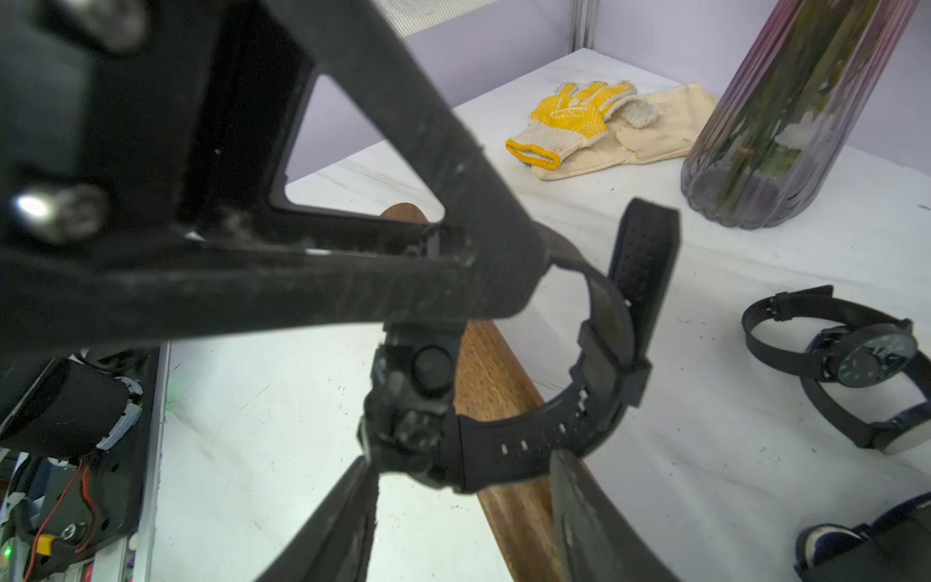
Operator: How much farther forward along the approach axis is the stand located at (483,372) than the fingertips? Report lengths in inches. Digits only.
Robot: 3
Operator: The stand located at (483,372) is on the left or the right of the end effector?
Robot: right
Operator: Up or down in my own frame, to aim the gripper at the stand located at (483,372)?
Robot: down
